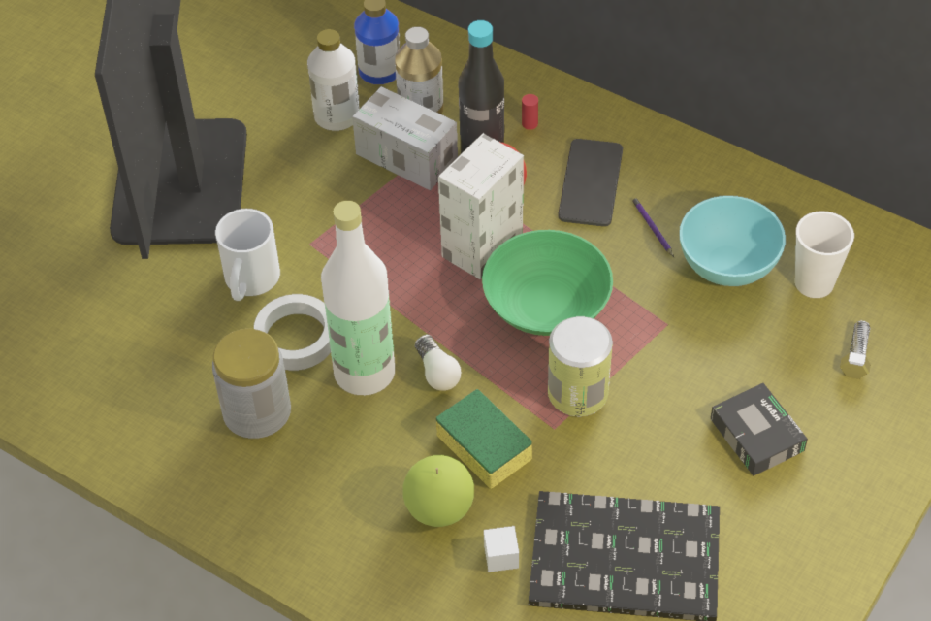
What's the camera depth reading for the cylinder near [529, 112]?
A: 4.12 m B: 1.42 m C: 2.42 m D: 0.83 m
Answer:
C
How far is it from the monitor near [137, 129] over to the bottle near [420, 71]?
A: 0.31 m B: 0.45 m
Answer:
B
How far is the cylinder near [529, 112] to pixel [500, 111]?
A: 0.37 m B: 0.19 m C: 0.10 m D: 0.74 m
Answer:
C
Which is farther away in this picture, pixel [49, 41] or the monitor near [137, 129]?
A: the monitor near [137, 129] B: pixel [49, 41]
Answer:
B
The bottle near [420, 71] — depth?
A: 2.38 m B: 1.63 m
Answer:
A
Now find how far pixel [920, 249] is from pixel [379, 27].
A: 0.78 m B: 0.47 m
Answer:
A
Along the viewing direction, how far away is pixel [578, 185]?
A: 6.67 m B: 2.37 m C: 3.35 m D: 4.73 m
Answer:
B
